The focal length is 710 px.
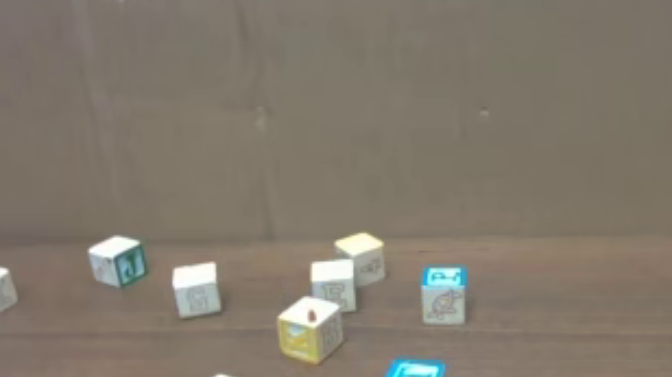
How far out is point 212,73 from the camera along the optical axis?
0.624m

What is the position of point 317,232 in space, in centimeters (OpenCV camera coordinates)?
(-1.5, 4.1, 65.6)

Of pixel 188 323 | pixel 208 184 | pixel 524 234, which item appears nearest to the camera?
pixel 188 323

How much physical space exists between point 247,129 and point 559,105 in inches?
10.52

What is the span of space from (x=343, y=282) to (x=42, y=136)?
1.103ft

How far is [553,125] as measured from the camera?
584mm

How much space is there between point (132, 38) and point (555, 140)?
1.199 feet

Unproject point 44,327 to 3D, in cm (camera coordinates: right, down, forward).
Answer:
(-21.5, 10.5, 54.3)

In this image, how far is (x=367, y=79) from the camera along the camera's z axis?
60.0 cm

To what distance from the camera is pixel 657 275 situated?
0.523 metres

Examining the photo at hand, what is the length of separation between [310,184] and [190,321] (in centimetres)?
17.3

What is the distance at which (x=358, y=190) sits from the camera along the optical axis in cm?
63.5

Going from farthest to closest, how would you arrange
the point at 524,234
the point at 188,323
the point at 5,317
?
the point at 524,234, the point at 5,317, the point at 188,323

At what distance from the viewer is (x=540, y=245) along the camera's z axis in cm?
59.5

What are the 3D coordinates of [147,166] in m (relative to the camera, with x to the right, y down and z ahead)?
(-0.168, -0.018, 0.666)

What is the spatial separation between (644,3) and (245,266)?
38.8 centimetres

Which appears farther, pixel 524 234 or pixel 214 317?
pixel 524 234

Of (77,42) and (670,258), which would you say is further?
(77,42)

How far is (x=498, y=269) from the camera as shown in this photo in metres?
0.563

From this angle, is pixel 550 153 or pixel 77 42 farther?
pixel 77 42

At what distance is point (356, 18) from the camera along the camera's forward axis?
58.5 cm

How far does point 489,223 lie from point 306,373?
24.9 cm

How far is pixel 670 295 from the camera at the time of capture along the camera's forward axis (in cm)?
49.2
